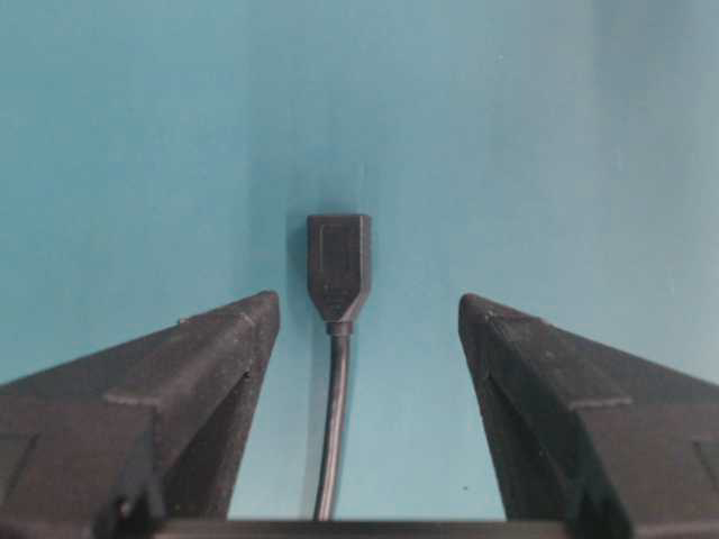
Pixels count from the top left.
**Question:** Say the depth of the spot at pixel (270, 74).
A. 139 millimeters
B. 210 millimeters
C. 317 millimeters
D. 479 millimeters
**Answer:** B. 210 millimeters

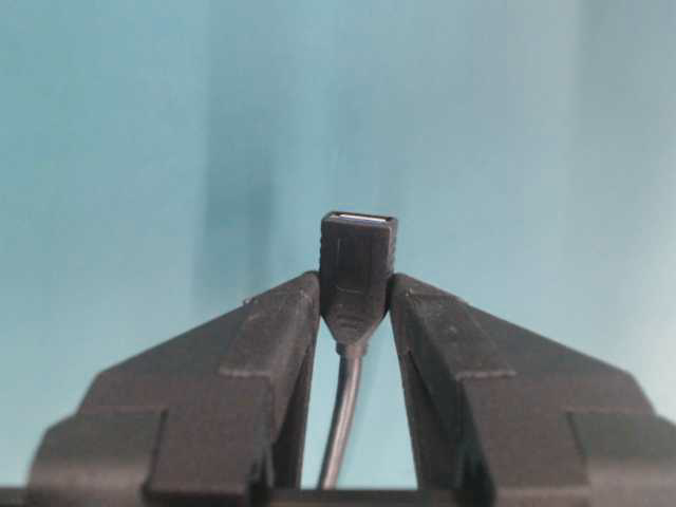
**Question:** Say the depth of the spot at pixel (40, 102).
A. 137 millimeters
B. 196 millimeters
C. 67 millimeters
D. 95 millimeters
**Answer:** B. 196 millimeters

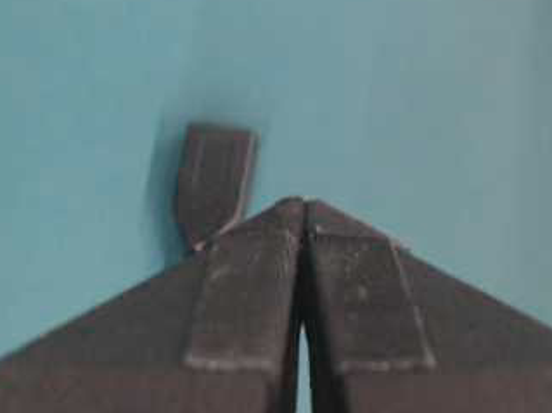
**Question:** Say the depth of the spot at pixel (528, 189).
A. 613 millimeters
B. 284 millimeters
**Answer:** B. 284 millimeters

